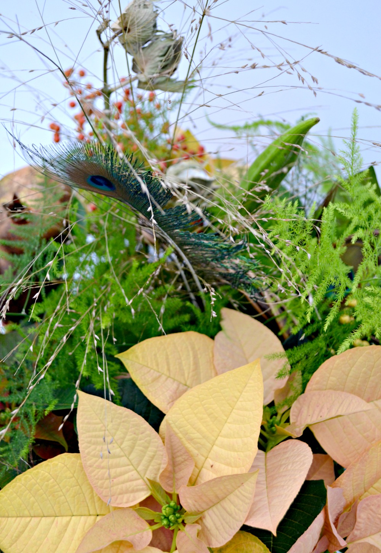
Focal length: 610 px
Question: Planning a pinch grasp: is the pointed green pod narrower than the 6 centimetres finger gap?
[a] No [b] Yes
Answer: b

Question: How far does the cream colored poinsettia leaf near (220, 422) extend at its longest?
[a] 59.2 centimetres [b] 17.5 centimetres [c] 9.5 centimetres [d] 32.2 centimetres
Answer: c

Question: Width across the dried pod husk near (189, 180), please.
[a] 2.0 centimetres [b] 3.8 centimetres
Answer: b

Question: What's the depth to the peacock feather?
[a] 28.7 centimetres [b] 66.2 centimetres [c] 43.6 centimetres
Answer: c

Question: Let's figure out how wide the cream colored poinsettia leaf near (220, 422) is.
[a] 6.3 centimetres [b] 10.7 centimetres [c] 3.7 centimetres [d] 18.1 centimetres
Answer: a

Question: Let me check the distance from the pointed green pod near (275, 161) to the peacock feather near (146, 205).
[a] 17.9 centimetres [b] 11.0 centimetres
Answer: a

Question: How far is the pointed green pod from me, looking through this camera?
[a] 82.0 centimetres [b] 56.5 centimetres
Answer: b

